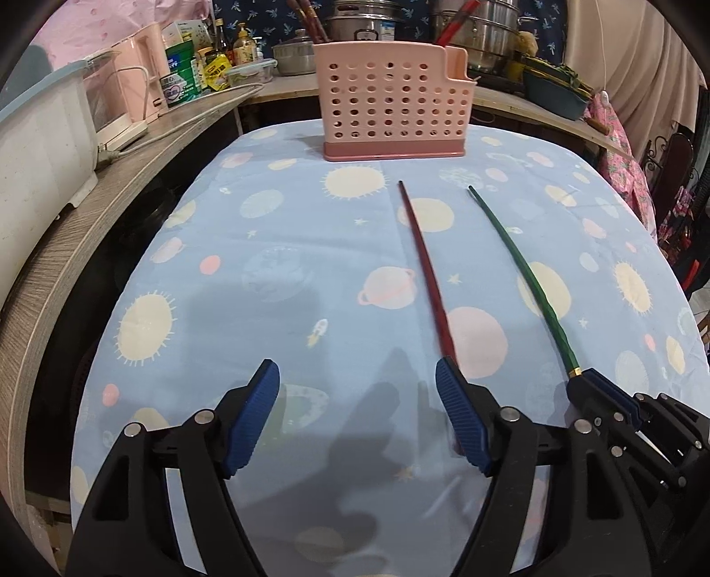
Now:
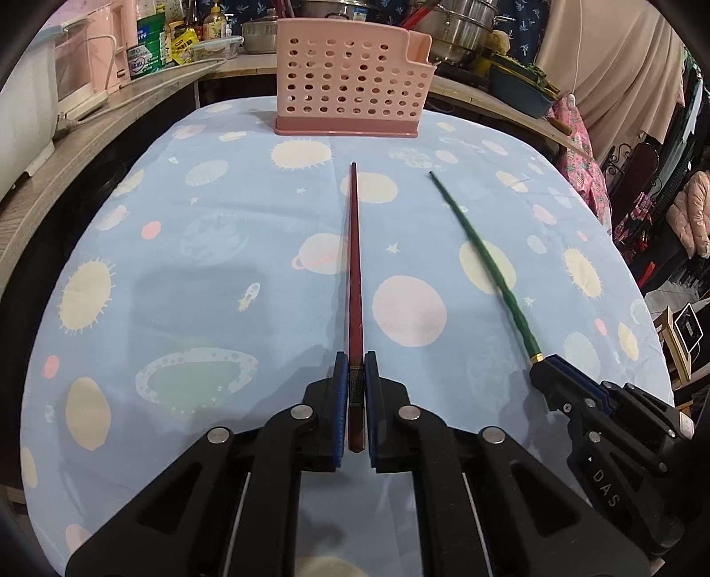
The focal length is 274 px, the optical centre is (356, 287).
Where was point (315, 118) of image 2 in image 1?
[364, 143]
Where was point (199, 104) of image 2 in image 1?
[241, 131]
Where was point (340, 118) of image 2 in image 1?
[388, 141]
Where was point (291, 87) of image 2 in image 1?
[336, 113]
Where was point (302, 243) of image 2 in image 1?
[366, 277]
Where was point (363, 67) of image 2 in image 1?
[405, 88]
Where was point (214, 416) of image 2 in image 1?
[286, 449]
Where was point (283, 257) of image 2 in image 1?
[349, 292]
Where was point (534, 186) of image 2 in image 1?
[581, 198]
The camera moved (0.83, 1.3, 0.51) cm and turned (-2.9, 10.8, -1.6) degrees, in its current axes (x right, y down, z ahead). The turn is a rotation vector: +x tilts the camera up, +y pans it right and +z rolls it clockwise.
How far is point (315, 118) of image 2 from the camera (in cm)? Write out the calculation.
Match in image 1: (364, 143)
Lens distortion: too large to triangulate
Depth ~ 26.9 cm
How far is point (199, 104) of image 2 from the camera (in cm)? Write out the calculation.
Match in image 1: (241, 131)
Lens distortion: too large to triangulate
Depth ~ 43.1 cm
